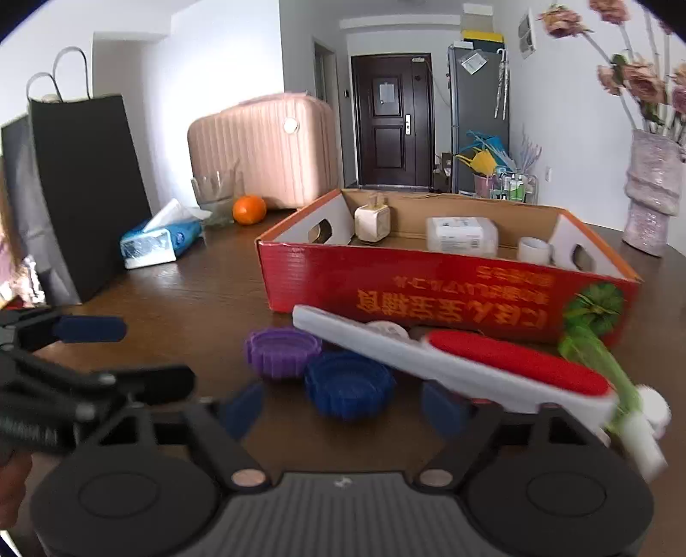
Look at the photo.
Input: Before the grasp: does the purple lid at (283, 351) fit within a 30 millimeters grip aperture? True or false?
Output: false
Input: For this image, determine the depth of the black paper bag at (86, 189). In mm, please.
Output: about 341 millimeters
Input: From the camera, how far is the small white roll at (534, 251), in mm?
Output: about 336 millimeters
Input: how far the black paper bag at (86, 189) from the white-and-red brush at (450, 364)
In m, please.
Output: about 0.532 meters
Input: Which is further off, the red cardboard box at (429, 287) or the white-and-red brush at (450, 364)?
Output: the red cardboard box
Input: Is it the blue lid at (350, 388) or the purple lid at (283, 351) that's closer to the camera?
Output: the blue lid
